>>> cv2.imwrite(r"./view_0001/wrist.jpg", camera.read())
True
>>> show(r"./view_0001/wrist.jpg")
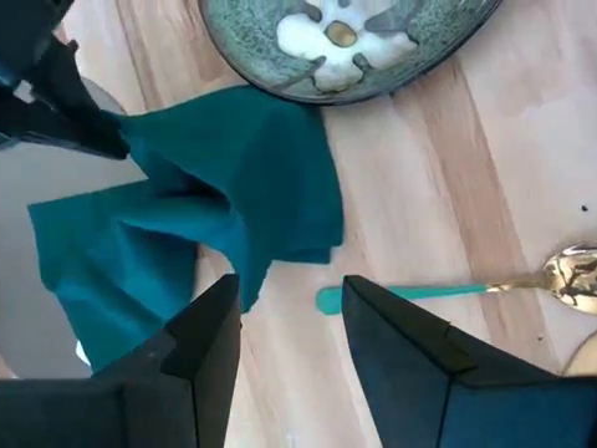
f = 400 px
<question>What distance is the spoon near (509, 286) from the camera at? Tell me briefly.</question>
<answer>The scene depth at the spoon near (509, 286) is 10.0 inches.</answer>
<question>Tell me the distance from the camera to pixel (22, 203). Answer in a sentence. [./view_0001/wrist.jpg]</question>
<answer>The estimated depth of pixel (22, 203) from the camera is 16.9 inches.</answer>
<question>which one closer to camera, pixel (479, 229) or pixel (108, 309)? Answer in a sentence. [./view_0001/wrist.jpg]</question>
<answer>Comparing how far pixel (479, 229) and pixel (108, 309) are from the camera, the nearer is pixel (479, 229).</answer>
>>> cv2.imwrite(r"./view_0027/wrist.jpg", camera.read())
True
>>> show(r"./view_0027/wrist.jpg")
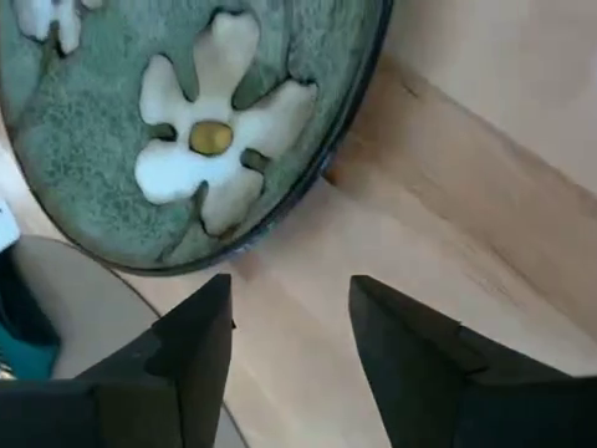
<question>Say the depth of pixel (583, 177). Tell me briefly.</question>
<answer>Pixel (583, 177) lies at roughly 4.4 inches from the camera.</answer>
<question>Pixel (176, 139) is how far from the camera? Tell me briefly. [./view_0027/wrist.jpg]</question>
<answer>The distance between the lens and pixel (176, 139) is 6.5 inches.</answer>
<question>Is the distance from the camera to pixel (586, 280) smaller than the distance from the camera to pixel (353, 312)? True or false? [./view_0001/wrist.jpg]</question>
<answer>false</answer>
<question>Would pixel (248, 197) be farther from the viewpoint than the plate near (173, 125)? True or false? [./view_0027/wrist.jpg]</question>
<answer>false</answer>
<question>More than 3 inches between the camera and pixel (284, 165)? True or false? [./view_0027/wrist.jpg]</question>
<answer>true</answer>
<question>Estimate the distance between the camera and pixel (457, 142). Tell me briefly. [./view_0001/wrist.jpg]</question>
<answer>Pixel (457, 142) is at a depth of 10.1 inches.</answer>
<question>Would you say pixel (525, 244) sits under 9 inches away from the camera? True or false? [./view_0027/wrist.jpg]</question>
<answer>true</answer>
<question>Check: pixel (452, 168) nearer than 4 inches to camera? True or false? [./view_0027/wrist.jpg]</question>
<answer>false</answer>
